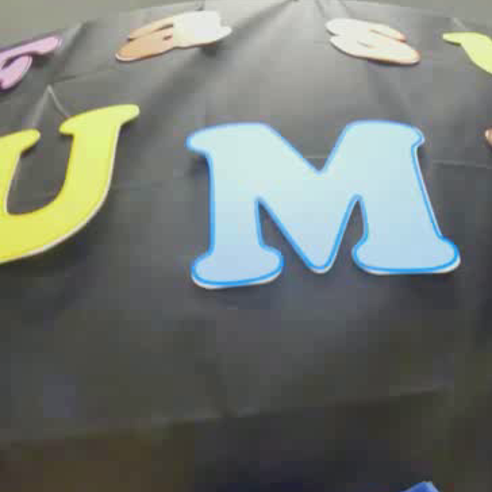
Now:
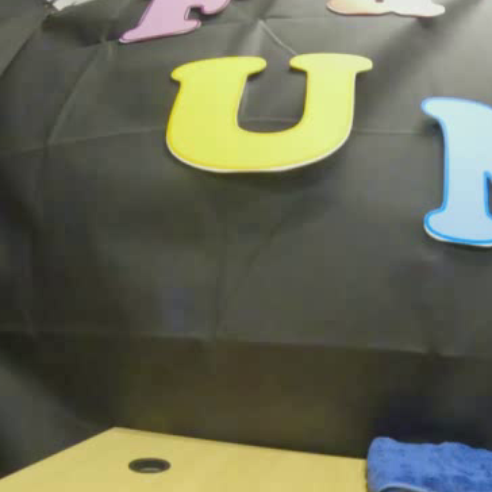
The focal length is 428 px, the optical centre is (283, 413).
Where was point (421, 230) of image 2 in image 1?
[190, 281]
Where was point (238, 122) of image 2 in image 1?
[7, 206]
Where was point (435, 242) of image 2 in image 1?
[208, 291]
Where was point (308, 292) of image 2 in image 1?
[86, 374]
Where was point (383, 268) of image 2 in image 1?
[155, 332]
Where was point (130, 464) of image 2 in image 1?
out of view
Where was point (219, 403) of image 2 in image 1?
out of view
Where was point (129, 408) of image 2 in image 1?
out of view
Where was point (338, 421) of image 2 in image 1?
out of view
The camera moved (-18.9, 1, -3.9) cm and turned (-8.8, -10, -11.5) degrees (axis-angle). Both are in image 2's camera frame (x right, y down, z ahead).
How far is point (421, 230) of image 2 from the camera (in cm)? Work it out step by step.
Same point in image 1: (190, 281)
Lens distortion: too large to triangulate
Depth: about 56.9 cm
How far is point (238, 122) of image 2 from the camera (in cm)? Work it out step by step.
Same point in image 1: (7, 206)
Lens distortion: too large to triangulate
Depth: about 53.8 cm
